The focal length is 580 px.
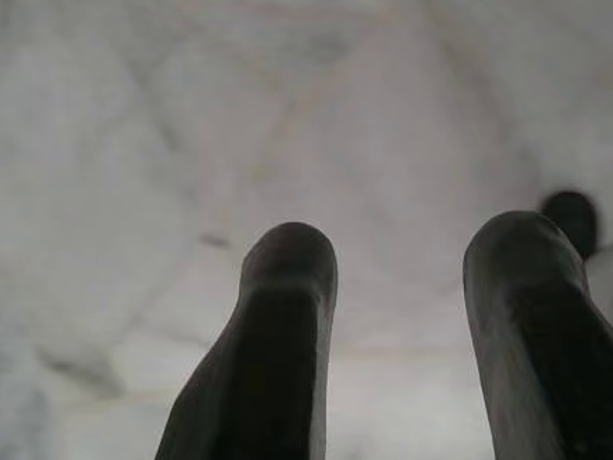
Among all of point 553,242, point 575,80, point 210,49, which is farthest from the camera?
point 210,49

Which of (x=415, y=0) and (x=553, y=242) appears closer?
(x=553, y=242)

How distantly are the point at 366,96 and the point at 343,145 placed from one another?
0.056 m

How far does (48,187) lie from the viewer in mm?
666

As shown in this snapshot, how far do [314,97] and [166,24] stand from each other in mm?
179

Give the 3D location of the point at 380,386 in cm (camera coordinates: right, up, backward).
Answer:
(8.0, -16.8, -61.3)

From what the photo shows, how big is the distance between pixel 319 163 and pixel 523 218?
1.690 ft

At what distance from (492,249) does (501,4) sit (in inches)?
21.85

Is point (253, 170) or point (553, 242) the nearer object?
point (553, 242)

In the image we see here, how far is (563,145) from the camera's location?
55.9 centimetres

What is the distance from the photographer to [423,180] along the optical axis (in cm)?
58.5

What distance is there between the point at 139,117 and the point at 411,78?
0.964 feet

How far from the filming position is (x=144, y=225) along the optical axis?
2.128 ft

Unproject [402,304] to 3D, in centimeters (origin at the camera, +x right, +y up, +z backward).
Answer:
(10.2, -7.9, -60.1)

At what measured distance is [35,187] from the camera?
669 millimetres

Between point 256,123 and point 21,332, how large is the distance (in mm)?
364

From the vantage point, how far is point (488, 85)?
1.856 feet

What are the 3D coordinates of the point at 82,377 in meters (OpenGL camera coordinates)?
(-0.253, -0.168, -0.677)

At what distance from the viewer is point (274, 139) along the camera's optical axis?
610 millimetres

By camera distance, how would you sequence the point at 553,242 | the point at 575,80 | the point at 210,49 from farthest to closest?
the point at 210,49
the point at 575,80
the point at 553,242

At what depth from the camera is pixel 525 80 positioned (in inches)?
22.05

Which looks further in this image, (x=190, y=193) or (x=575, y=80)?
(x=190, y=193)

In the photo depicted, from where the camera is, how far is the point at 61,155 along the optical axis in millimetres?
660
